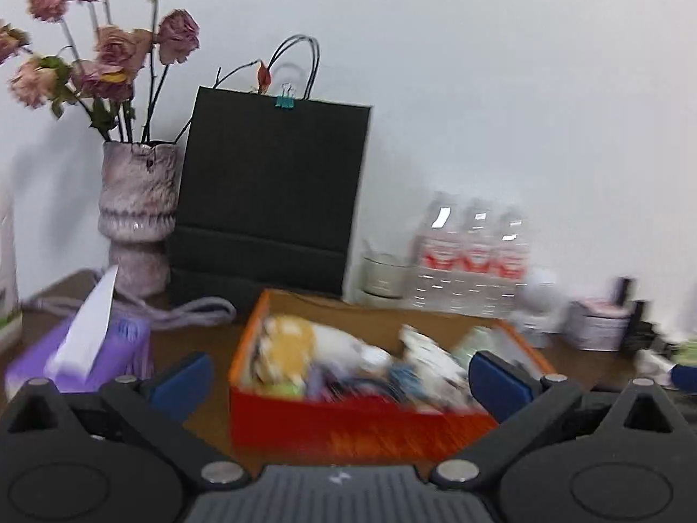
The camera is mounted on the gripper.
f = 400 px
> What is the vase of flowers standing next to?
The vase of flowers is next to a black paper bag.
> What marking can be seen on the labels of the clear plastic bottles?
White markings on red
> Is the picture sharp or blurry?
The picture is somewhat blurry, with soft edges and little fine detail.
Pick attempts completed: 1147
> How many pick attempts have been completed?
1147 pick attempts
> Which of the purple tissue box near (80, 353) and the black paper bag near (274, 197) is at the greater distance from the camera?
black paper bag
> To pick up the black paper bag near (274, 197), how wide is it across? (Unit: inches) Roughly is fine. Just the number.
10
